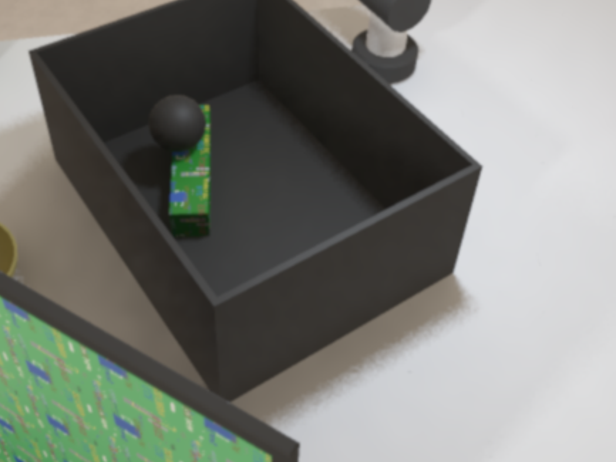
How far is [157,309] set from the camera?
0.887m

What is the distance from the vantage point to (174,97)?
3.126 feet

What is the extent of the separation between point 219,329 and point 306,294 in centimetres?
9.3

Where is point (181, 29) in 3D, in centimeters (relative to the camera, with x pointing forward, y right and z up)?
(99.8, -15.2, 24.3)

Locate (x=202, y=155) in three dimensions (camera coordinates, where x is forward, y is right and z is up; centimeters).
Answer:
(98.4, -12.4, 8.9)

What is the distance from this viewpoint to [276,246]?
953 mm

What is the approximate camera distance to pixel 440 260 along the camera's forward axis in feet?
2.956

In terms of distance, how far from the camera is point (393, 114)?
35.20 inches

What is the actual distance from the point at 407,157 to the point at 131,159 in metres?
0.349

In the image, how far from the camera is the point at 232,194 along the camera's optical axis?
39.45 inches

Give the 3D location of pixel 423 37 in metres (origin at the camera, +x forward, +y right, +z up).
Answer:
(1.220, 0.169, 0.283)

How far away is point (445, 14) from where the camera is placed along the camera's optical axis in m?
1.259

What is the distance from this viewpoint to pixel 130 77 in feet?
3.286

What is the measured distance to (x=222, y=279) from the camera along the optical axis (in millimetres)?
921
